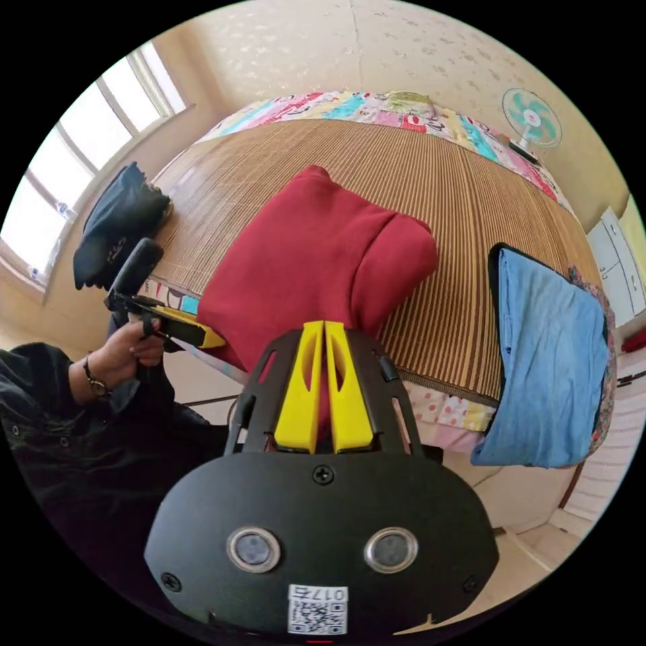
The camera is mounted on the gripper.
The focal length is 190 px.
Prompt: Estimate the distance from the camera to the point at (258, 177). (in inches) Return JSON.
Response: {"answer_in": 21.5}

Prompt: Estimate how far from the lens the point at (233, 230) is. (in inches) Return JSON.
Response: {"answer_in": 19.2}

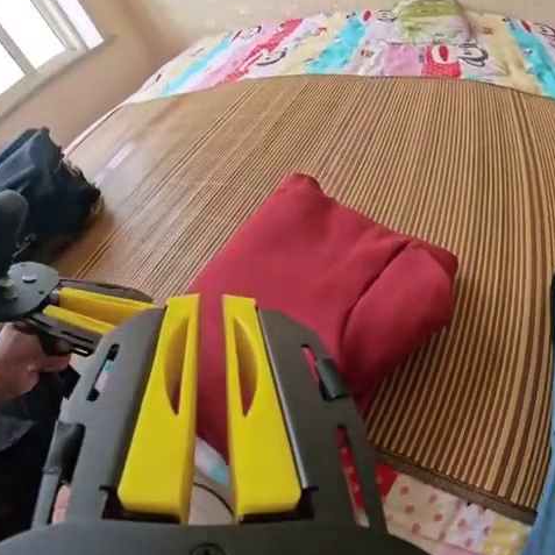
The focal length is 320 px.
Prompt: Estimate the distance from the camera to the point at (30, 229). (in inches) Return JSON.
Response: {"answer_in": 29.6}

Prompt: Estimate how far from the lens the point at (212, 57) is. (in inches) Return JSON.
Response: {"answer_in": 70.5}

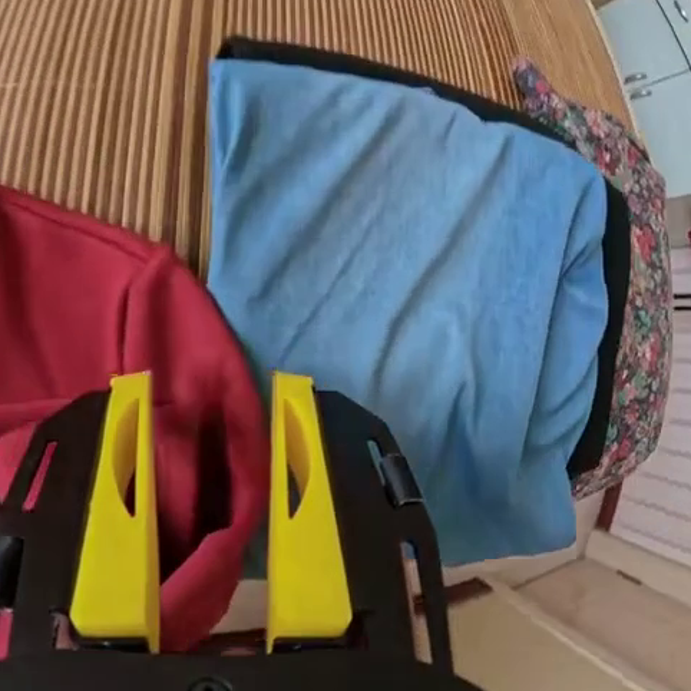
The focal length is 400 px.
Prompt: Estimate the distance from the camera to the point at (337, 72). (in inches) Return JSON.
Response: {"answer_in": 12.0}

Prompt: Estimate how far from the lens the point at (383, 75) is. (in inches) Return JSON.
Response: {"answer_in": 13.0}

